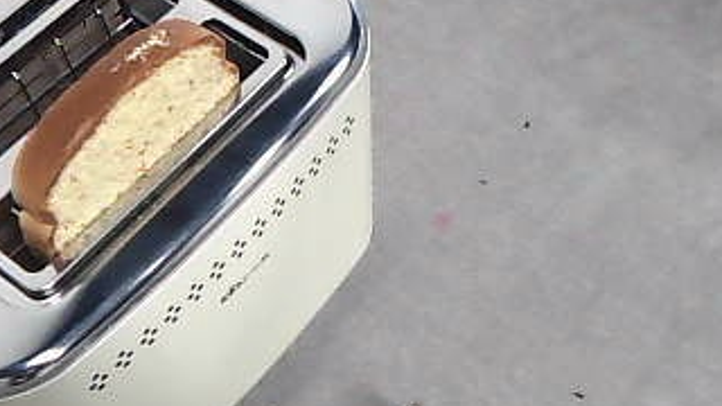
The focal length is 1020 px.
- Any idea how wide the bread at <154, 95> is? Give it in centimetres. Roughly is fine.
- It measures about 5 cm.
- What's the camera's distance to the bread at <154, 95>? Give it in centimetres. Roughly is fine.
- Approximately 42 cm.
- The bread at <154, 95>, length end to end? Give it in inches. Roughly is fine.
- Estimated 5 in.
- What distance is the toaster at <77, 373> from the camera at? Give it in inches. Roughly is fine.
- Roughly 16 in from the viewpoint.
